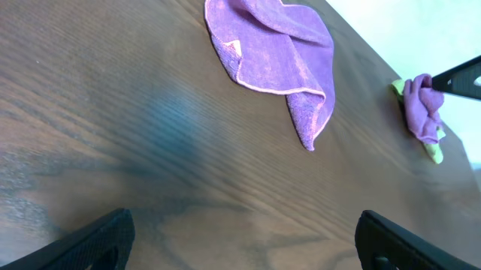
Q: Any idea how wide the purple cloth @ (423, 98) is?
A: Probably around 8.3 centimetres.
